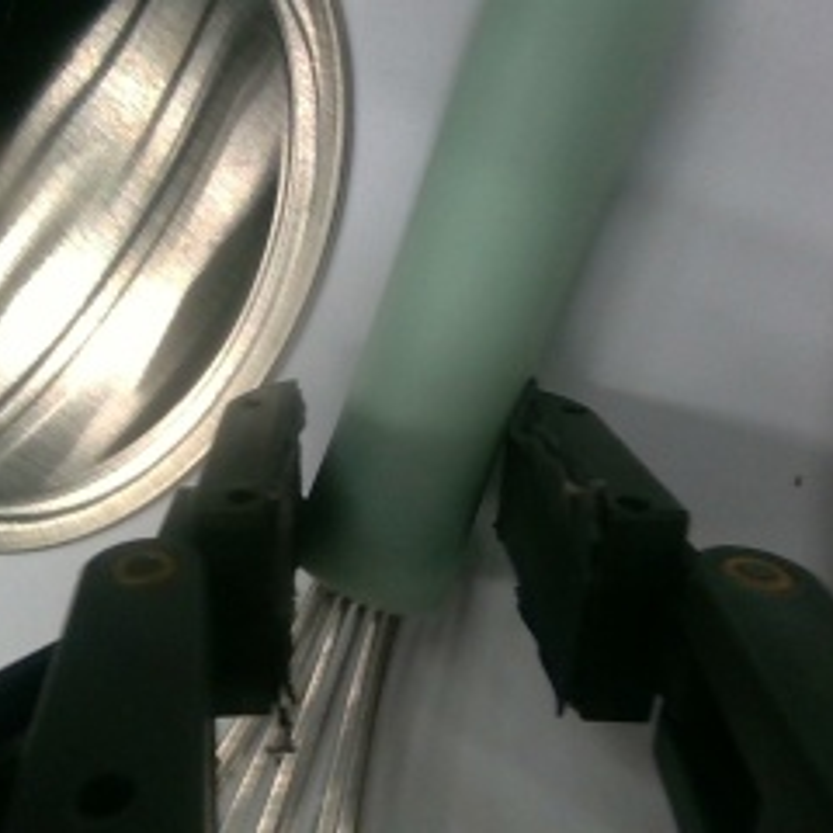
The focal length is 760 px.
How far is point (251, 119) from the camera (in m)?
0.124
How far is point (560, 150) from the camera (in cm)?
8.7
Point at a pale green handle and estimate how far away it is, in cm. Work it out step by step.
Position in the image: (567, 57)
Opposite edges: (400, 254), (556, 313)
Size in the image = √((556 − 400)² + (313 − 254)²) = 167 px
Actual size ≈ 1.9 cm
Depth = focal length × actual size ÷ size in the image = 760 × 1.9 ÷ 167 = 8.6 cm
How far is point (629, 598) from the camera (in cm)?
7.0
